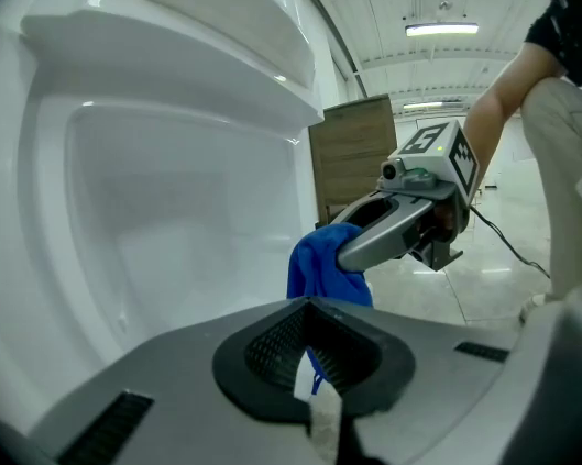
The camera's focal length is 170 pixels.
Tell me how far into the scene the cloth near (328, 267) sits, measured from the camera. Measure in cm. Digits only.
12.8
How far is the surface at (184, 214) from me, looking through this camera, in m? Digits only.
0.250
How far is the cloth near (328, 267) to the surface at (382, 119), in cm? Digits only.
91.6
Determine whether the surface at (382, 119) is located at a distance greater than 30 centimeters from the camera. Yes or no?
Yes
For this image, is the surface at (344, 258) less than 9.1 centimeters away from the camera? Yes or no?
No
